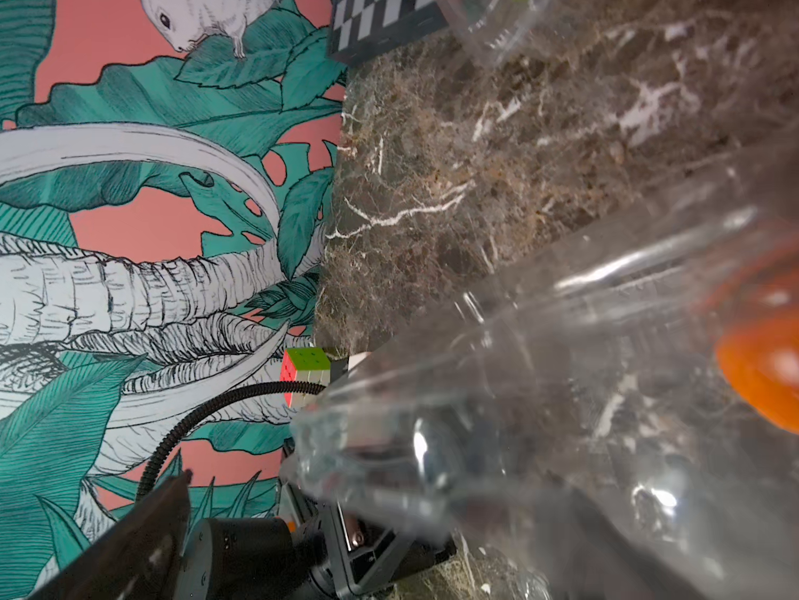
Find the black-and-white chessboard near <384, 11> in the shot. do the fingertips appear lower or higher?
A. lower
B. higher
A
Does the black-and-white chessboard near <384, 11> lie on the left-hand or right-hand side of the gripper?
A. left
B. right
B
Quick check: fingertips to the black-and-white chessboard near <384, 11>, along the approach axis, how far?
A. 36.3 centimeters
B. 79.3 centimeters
A
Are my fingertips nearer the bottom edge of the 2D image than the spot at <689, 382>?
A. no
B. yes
B
